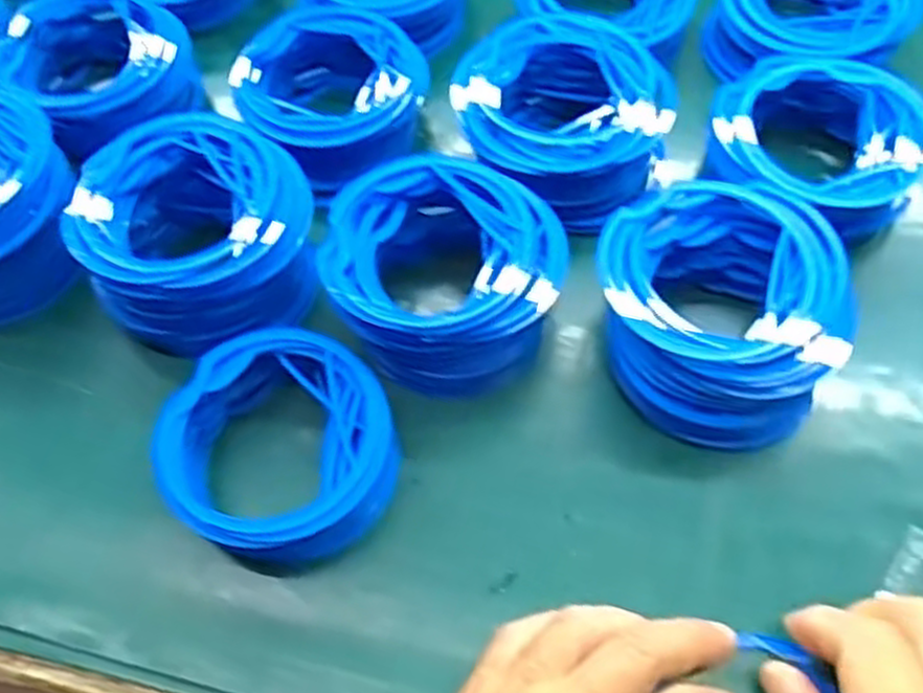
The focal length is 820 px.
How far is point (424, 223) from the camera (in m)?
0.372
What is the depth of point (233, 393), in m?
0.352
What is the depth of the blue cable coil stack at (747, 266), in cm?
38.0
